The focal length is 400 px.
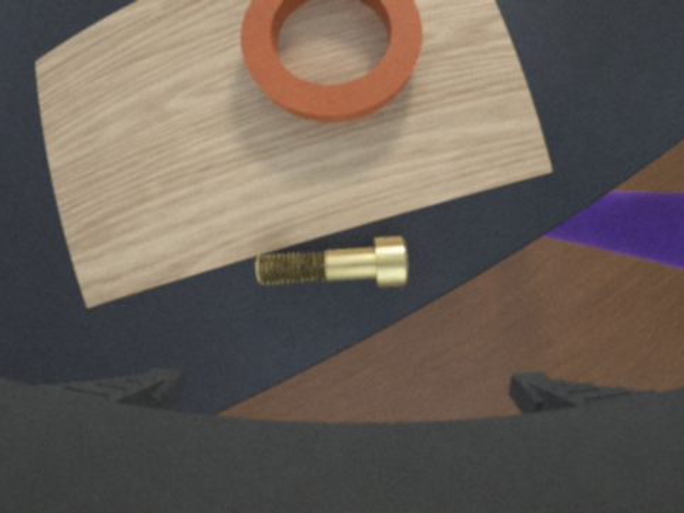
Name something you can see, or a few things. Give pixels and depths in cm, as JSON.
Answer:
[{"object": "bolt", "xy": [339, 265], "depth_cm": 24.2}]

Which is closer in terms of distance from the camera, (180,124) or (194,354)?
(180,124)

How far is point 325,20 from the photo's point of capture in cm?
24.5

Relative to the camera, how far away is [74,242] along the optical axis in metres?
0.27

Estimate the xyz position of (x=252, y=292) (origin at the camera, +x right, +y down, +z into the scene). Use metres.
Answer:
(-0.061, 0.025, 0.273)

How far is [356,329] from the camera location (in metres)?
0.27

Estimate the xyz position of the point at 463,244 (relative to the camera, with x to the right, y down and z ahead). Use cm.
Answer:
(8.2, -0.8, 26.3)

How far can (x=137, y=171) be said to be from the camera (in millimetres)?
263

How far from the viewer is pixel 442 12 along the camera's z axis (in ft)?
0.79

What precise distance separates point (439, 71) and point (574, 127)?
0.11 m

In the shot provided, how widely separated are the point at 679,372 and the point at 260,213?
160.7 cm

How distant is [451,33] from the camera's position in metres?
0.24

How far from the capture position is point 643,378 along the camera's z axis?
109.4 centimetres

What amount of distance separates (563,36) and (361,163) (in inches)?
7.30

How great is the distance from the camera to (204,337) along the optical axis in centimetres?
27.9

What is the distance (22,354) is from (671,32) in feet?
2.16
